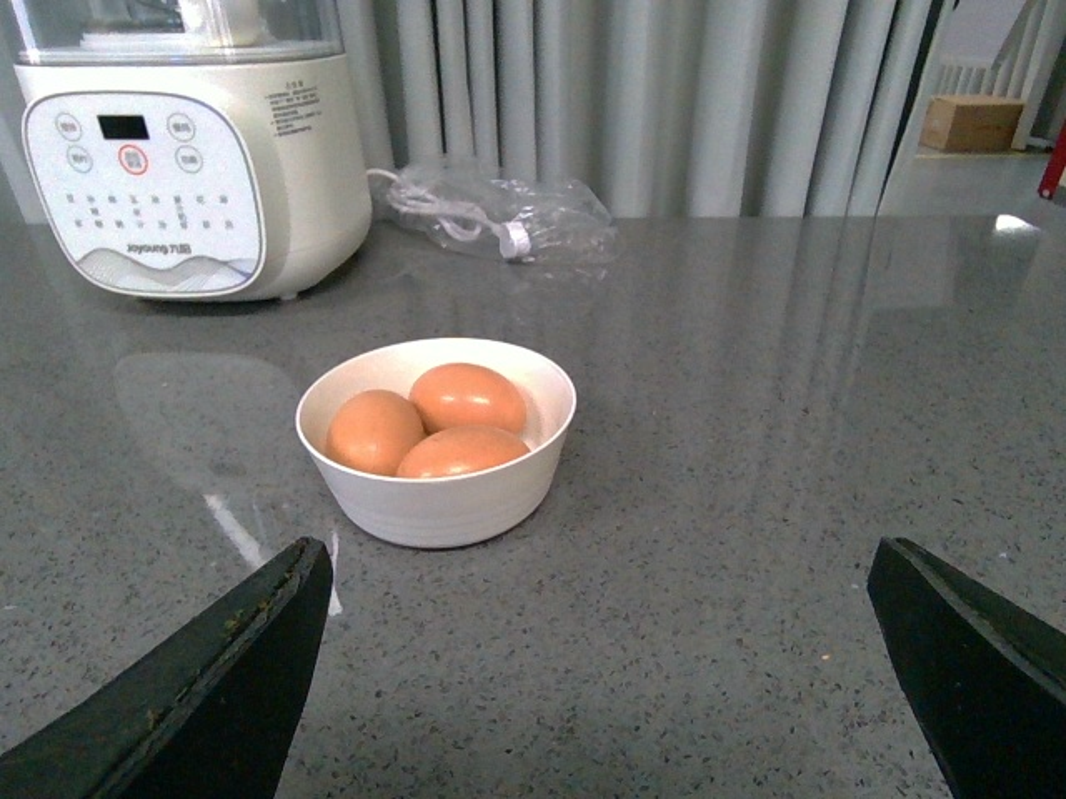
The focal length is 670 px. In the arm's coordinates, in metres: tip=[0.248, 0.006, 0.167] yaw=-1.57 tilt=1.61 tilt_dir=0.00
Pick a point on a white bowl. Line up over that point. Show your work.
White bowl: pixel (442, 511)
Going straight down, the gripper lands: below the picture
Error right in the picture ≈ -0.045 m
Error up in the picture ≈ 0.122 m
Picture right, in the arm's axes = (cos(yaw), sin(yaw)) = (cos(-1.57), sin(-1.57)) = (0.001, -1.000)
Picture up, in the arm's axes = (-sin(yaw), cos(yaw)) = (1.000, 0.001)
Move = error right · picture right + error up · picture up = -0.045 · (0.001, -1.000) + 0.122 · (1.000, 0.001) = (0.122, 0.045) m
Goal = tip + move = (0.248, 0.006) + (0.122, 0.045) = (0.370, 0.051) m
Distance to move = √(0.122² + 0.045²) = 0.130 m
Already lined up (within 0.02 m)? 0.130 ≥ 0.02, so no
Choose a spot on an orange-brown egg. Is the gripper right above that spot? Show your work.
Orange-brown egg: pixel (453, 395)
Going straight down, the gripper lands: below the picture
Error right in the picture ≈ -0.047 m
Error up in the picture ≈ 0.192 m
Picture right, in the arm's axes = (cos(yaw), sin(yaw)) = (cos(-1.57), sin(-1.57)) = (0.001, -1.000)
Picture up, in the arm's axes = (-sin(yaw), cos(yaw)) = (1.000, 0.001)
Move = error right · picture right + error up · picture up = -0.047 · (0.001, -1.000) + 0.192 · (1.000, 0.001) = (0.192, 0.047) m
Goal = tip + move = (0.248, 0.006) + (0.192, 0.047) = (0.440, 0.053) m
Distance to move = √(0.192² + 0.047²) = 0.198 m
Lined up (within 0.02 m)? 0.198 ≥ 0.02, so no
